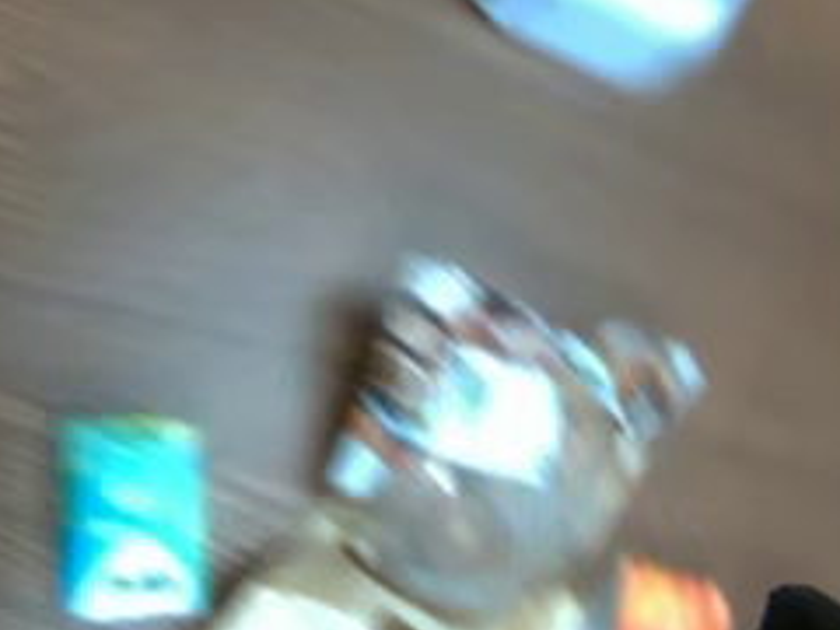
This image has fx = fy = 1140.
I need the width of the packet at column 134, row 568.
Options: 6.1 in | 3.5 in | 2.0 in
2.0 in
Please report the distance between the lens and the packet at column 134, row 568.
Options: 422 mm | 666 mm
422 mm
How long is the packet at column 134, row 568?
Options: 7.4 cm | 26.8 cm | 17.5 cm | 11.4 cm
7.4 cm
